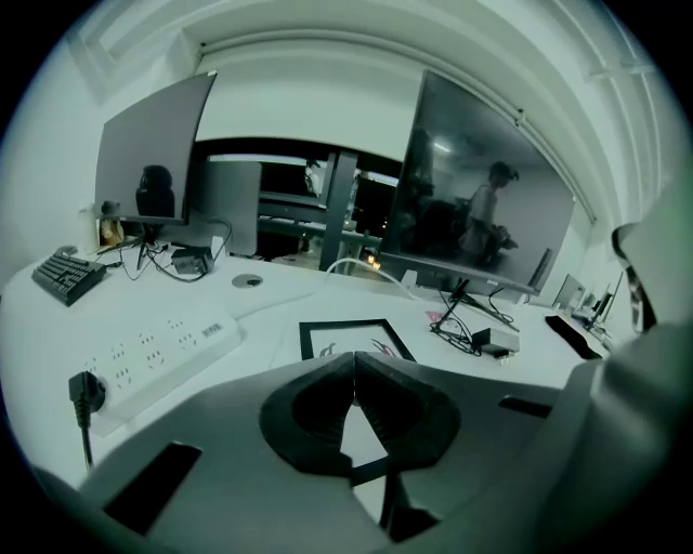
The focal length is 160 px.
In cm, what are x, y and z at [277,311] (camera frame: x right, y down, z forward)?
(-11.7, 6.1, 25.3)

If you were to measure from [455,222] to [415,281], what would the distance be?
0.692 feet

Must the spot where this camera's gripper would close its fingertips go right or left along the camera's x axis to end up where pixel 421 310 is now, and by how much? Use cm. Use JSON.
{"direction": "right", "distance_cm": 15.1}

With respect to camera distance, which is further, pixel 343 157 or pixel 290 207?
pixel 290 207

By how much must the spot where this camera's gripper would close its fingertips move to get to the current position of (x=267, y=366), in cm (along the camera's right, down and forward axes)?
(-10.0, 5.1, 5.0)

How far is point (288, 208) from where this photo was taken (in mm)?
671

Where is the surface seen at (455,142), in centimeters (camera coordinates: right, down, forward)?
(17.9, -22.3, 20.0)

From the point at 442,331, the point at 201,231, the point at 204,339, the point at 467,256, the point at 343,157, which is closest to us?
the point at 204,339

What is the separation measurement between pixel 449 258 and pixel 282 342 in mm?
329

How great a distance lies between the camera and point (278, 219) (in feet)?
2.311

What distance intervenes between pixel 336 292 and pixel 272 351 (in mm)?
187

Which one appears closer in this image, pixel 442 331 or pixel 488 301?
pixel 442 331

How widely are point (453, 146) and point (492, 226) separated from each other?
0.591 feet

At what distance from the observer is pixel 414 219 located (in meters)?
0.261

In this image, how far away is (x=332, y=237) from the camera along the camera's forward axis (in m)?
0.692

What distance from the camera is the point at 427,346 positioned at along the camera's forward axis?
0.231 metres

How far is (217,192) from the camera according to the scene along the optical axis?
32.1 cm

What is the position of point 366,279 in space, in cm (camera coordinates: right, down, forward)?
(4.9, 1.4, 44.2)

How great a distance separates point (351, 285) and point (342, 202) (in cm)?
40.9

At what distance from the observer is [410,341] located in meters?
0.239

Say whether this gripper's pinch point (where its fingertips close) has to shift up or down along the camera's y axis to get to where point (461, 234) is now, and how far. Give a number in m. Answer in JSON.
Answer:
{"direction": "up", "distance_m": 0.131}

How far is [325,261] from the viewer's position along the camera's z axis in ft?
2.388

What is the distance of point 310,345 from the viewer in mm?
200

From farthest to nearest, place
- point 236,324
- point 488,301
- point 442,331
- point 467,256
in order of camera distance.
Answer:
1. point 488,301
2. point 467,256
3. point 442,331
4. point 236,324

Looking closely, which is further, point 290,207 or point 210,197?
point 290,207

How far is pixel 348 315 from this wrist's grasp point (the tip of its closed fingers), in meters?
0.170
